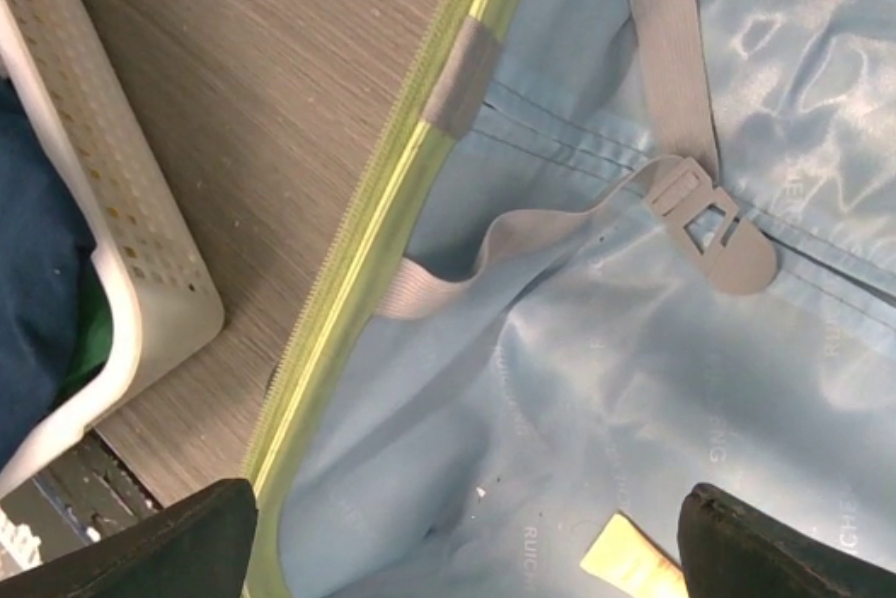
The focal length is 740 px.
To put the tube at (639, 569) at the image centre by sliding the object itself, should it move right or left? left
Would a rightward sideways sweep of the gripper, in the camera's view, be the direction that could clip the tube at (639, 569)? yes
